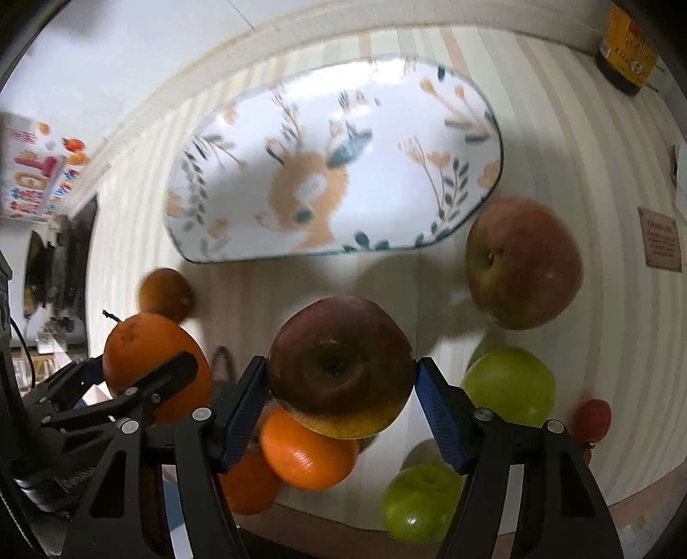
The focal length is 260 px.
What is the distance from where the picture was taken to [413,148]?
0.137m

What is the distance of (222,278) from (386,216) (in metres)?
0.131

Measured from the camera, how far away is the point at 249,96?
169 millimetres

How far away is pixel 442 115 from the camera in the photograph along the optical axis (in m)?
0.129

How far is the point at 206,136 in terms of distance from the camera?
189mm

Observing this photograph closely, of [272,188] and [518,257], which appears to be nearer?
[518,257]

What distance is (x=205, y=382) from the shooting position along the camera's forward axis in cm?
12.9

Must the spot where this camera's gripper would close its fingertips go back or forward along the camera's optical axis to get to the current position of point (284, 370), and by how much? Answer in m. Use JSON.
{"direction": "back", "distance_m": 0.034}

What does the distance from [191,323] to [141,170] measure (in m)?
0.262

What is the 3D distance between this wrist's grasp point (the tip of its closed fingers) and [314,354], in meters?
0.041

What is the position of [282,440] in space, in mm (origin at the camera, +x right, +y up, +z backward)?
(-32, -80, -124)

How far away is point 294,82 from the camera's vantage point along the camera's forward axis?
15.5 centimetres

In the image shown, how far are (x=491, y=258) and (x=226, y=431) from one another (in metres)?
0.118

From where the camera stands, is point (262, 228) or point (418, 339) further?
point (262, 228)

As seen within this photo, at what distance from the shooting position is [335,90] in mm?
153

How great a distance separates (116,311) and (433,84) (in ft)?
1.411

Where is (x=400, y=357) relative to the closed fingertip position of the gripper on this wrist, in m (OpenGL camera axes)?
(0.021, 0.012, 0.033)

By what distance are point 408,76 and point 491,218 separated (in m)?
0.120

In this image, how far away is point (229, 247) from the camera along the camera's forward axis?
169 millimetres

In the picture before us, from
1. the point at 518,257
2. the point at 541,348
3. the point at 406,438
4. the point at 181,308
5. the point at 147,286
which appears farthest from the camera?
the point at 181,308

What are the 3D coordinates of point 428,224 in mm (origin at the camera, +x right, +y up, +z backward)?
(43, 34, -124)

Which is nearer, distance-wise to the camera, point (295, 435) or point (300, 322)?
point (300, 322)

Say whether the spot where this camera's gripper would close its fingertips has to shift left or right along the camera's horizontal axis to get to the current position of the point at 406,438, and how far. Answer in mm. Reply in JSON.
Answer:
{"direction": "right", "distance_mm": 38}

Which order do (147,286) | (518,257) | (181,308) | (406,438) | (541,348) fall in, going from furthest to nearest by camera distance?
(181,308), (147,286), (406,438), (541,348), (518,257)

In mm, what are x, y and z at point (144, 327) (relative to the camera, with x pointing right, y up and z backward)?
(-109, -20, -116)

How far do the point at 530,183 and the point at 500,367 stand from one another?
0.109 m

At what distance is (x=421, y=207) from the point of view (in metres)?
0.132
